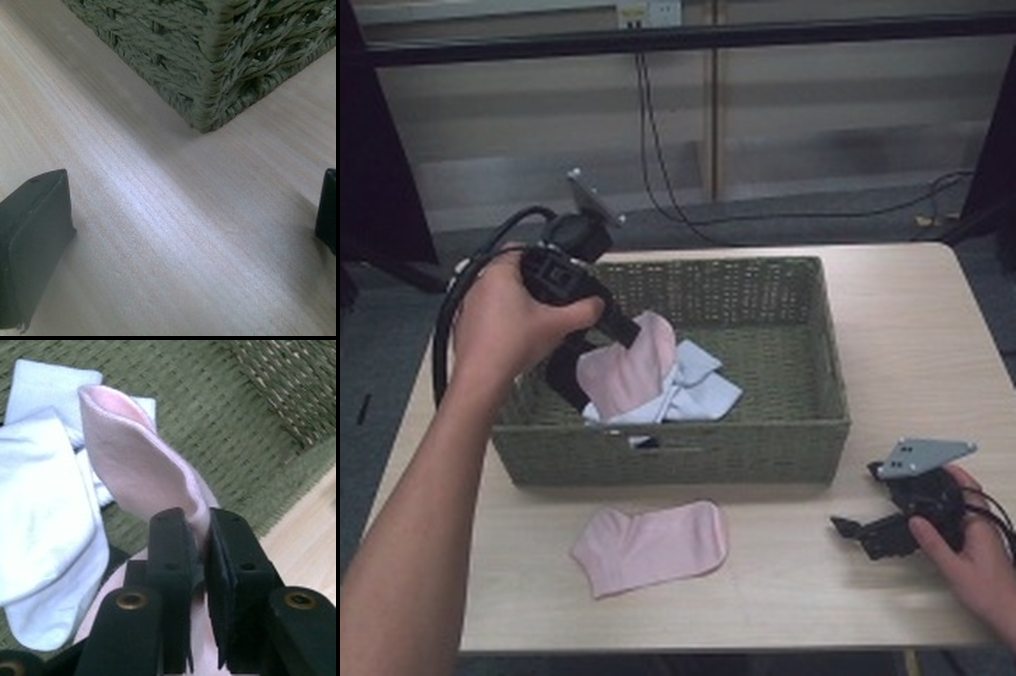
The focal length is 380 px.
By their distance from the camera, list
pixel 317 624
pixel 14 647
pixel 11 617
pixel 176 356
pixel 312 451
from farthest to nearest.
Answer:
pixel 176 356
pixel 312 451
pixel 14 647
pixel 11 617
pixel 317 624

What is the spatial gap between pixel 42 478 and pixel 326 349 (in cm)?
22.9

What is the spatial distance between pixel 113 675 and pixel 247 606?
0.033 metres

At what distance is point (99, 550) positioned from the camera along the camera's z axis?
28.8 centimetres

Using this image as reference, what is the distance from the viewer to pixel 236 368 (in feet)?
1.205

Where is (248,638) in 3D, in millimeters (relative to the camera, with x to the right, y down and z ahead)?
(16, 26, 75)

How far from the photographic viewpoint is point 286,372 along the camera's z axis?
1.083 ft

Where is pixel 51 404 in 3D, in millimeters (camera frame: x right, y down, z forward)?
(-92, -82, 303)

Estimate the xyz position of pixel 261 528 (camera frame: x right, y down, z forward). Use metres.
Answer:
(0.054, 0.012, 0.221)

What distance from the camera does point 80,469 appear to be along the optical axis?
285mm

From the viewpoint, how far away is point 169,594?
0.073 m

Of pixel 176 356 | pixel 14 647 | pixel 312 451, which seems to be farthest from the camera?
pixel 176 356

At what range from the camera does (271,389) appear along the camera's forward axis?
0.357m

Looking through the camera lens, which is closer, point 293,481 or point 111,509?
point 293,481

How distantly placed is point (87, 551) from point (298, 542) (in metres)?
0.200

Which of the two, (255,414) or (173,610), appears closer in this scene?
(173,610)

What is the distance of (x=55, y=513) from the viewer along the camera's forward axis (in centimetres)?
27.3

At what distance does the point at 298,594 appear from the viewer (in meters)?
0.069

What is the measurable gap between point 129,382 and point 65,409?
0.219 ft

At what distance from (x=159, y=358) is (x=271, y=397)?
11.1 cm

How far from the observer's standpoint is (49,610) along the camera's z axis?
269mm

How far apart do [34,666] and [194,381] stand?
334 millimetres

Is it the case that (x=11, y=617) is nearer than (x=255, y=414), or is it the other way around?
(x=11, y=617)
